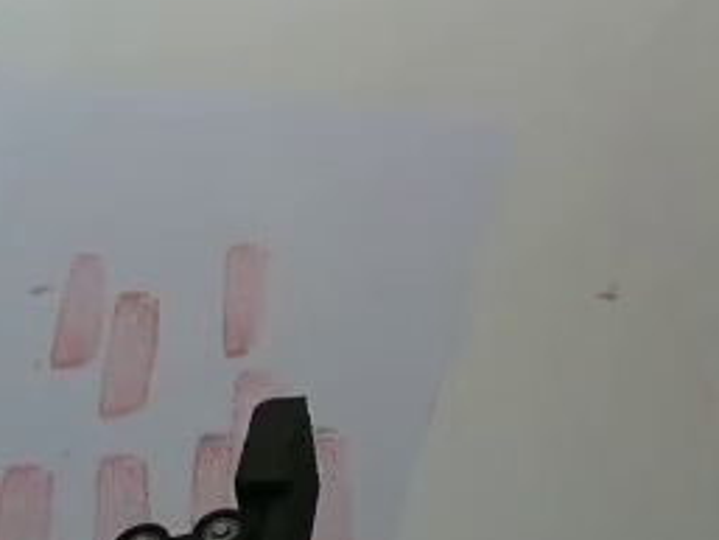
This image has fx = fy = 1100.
| the spot at (x=496, y=521) camera range | 28.2cm |
| the spot at (x=71, y=113) → the spot at (x=496, y=521) length | 20.3cm |
| camera-to-spot at (x=446, y=412) distance | 30.0cm |
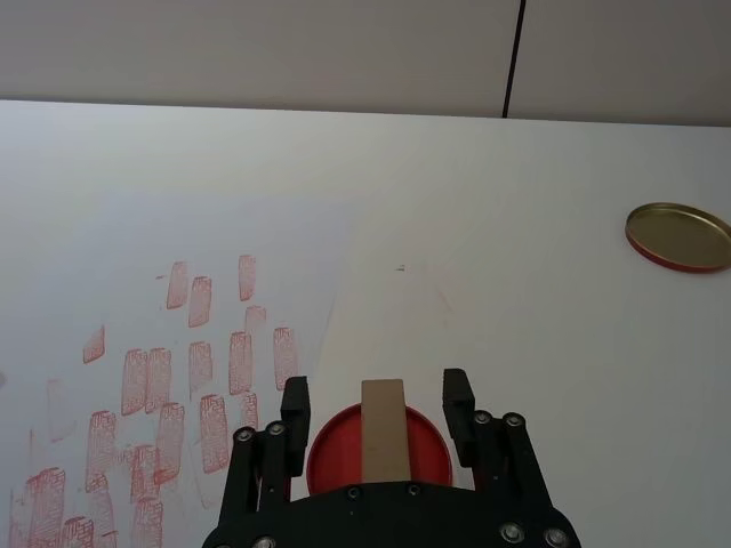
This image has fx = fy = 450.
| the spot at (x=144, y=402) camera range | 24.9cm |
| the spot at (x=162, y=224) → the spot at (x=290, y=353) length | 15.3cm |
| camera-to-spot at (x=162, y=224) distance | 33.8cm |
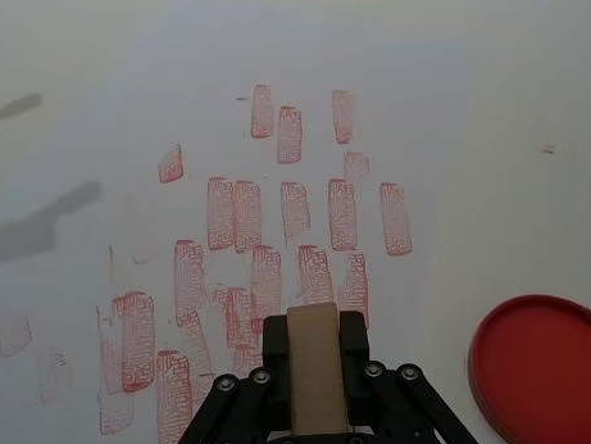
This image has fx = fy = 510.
| the stamp located at (x=314, y=388) camera range | 15.2cm |
| the spot at (x=274, y=267) → the stamp located at (x=314, y=388) length | 9.2cm |
| camera-to-spot at (x=139, y=295) distance | 23.4cm |
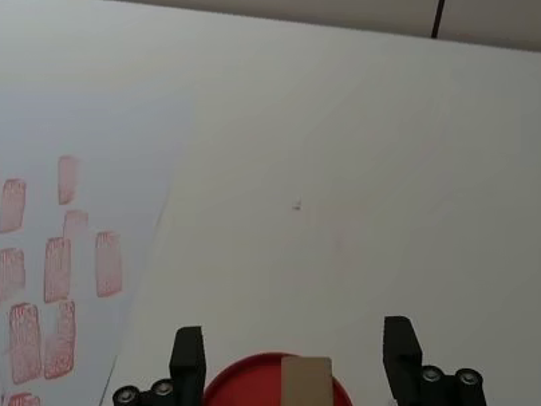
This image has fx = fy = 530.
| the spot at (x=146, y=158) camera range | 32.9cm |
| the spot at (x=421, y=7) → the spot at (x=76, y=306) length | 35.8cm |
| camera-to-spot at (x=422, y=129) distance | 35.5cm |
